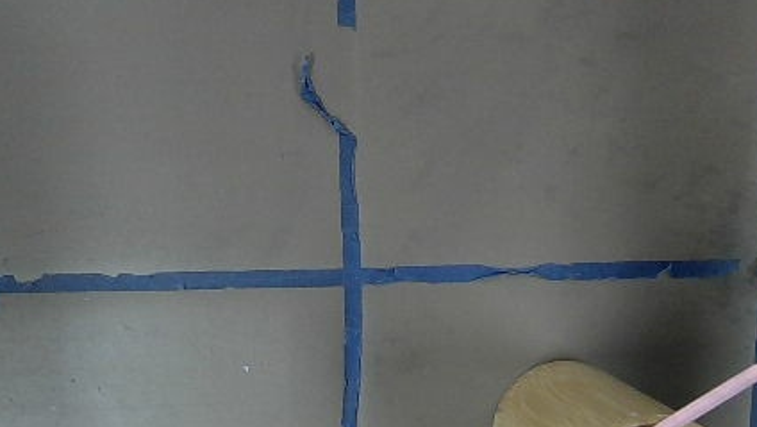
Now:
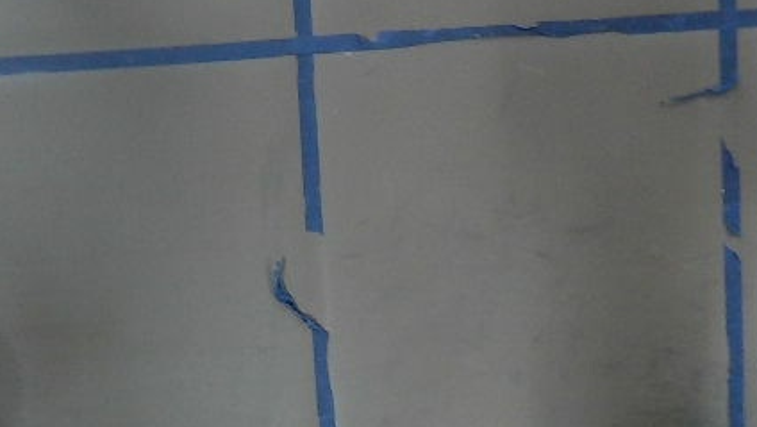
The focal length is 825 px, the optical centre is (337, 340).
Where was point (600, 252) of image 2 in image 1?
[645, 61]
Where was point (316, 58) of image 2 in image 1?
out of view
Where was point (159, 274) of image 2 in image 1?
[176, 66]
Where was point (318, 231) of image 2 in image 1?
[351, 25]
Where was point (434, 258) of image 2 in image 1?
[471, 59]
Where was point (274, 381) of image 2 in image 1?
[295, 188]
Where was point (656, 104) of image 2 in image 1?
out of view
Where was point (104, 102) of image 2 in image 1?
out of view
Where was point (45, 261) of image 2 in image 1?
[51, 47]
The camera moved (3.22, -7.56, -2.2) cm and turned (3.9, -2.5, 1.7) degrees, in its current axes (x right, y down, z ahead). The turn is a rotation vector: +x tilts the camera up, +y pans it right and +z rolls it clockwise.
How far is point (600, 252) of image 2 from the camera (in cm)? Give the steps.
Same point in image 1: (645, 61)
Lens distortion: small
Without the rotation = (645, 61) rotated by (-3.9, 2.5, -1.7) degrees = (672, 109)
Parallax in y = 109 - 252 = -143 px
Pixels from centre = 109 - 340 = -231 px
Depth = (focal length · move down - pixels from centre · move ahead) / parallax = (825 · (-7.56) - (-231) · (-2.2)) / (-143) = (-6237 - 508.2) / (-143) = -6745.2 / (-143) = 47.2 cm
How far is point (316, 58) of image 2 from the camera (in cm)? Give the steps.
Same point in image 1: out of view, so can't triangulate
Depth ≈ 46.3 cm
